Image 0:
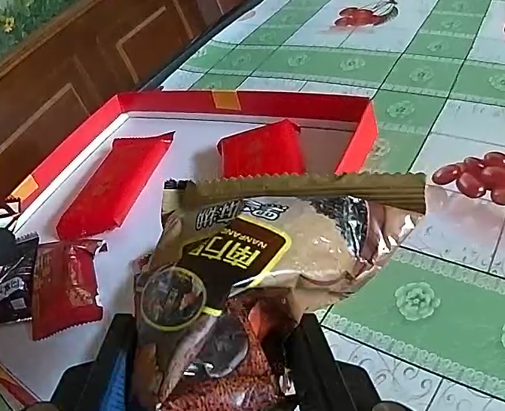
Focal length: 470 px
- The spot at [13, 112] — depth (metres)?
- Depth: 0.988 meters.
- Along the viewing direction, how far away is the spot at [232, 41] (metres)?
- It's 0.511 meters away.
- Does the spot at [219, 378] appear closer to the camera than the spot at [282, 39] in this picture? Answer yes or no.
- Yes
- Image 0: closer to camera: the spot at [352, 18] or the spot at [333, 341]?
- Pretty sure it's the spot at [333, 341].
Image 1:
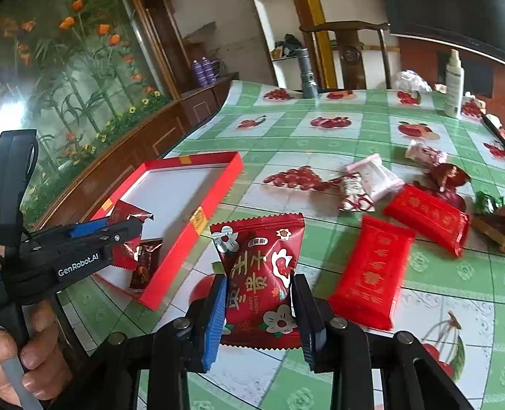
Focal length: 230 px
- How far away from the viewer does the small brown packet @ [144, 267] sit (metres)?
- Depth: 0.245 meters.
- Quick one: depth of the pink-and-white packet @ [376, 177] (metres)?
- Roughly 0.255 meters.
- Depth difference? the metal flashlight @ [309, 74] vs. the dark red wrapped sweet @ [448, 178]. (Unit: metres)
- 0.344 meters more distance.
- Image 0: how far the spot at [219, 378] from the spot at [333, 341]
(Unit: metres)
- Roughly 0.134 meters.
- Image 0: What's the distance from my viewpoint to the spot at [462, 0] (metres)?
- Depth: 0.431 meters.
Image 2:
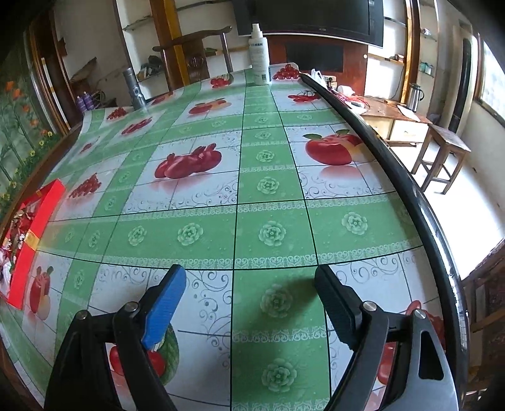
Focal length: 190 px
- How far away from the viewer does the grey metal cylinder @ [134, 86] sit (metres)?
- It's about 0.438 meters away.
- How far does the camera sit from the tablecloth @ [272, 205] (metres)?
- Roughly 0.164 meters.
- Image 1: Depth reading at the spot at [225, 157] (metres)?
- That's 0.375 meters.
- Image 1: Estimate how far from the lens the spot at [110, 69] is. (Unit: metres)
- The depth is 0.965 meters.
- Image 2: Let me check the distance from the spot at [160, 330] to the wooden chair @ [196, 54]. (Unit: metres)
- 1.228 meters
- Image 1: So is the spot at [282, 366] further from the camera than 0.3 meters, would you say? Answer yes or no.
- No
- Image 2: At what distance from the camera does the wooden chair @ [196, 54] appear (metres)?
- 0.794 meters, roughly.
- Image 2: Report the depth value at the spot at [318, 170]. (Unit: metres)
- That's 0.185 meters.
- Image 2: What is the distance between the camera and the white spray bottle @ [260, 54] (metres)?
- Approximately 0.353 meters.
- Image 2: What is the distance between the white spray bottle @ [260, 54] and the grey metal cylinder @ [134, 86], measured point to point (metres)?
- Around 0.400 meters, point to point.
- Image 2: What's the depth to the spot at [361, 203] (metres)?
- The depth is 0.152 meters.
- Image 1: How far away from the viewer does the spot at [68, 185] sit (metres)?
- Around 0.821 meters.
